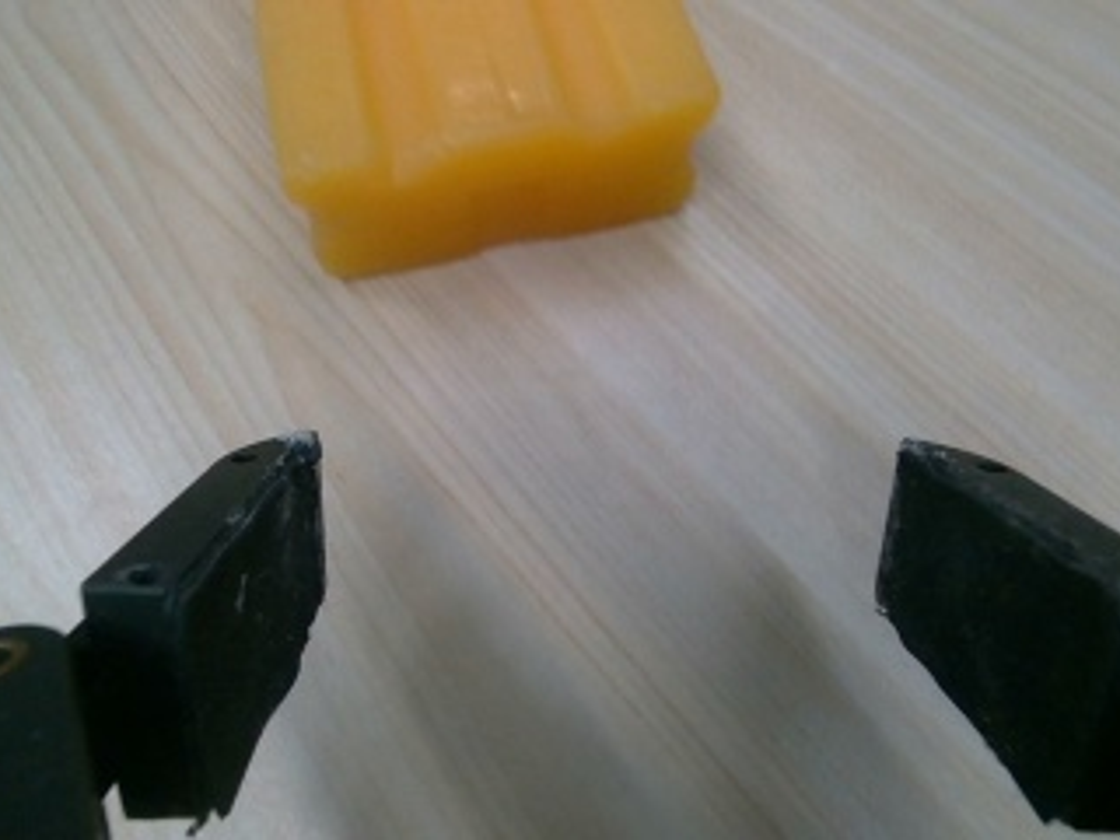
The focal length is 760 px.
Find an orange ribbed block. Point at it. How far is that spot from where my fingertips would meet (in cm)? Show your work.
Where the fingertips would meet: at (587, 464), depth ≈ 11.2 cm
Orange ribbed block: at (488, 113), depth ≈ 12.1 cm
Forward = object depth − fingertip depth = 12.1 − 11.2 = 0.9 cm
Right of the fingertips ≈ -1.5 cm
Down from the fingertips ≈ -5.5 cm
Total distance = √(forward² + right² + down²) = √(0.9² + (-1.5)² + (-5.5)²) = 5.8 cm
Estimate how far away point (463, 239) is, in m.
0.140
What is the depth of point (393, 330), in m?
0.142
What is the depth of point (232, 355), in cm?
14.0
